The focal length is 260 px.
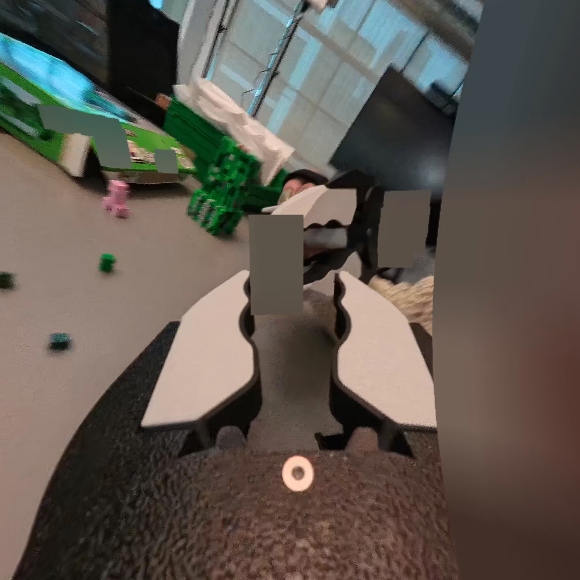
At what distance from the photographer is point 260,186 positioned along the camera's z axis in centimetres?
64.8

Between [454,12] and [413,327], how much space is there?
408.3 cm

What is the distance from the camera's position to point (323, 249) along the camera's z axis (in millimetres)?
240

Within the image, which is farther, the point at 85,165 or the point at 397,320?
the point at 85,165

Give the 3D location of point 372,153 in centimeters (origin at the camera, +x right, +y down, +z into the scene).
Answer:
(84.2, -136.4, 260.8)

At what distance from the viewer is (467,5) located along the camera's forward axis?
251.3 centimetres

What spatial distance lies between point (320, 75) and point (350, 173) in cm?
444.3

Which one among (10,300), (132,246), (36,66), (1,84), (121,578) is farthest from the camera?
(36,66)

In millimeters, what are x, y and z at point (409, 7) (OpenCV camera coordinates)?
(1433, -3364, 3110)

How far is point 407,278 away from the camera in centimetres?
32.9

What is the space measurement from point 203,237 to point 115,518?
428 mm

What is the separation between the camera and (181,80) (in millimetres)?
3571

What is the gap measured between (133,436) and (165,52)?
70.36 inches

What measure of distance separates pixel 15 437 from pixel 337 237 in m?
0.242

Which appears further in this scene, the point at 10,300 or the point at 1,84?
the point at 1,84

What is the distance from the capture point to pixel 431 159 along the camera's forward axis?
2.561 meters

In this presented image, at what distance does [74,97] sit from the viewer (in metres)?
0.380

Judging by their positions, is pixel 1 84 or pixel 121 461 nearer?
pixel 121 461

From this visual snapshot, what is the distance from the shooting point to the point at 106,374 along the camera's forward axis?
0.621ft

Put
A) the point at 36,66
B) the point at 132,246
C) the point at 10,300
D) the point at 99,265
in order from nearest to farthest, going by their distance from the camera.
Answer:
the point at 10,300 → the point at 99,265 → the point at 132,246 → the point at 36,66

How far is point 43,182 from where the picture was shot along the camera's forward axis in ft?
1.050

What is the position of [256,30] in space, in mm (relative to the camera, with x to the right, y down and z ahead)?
(-427, -3408, 3478)

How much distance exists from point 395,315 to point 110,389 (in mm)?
92
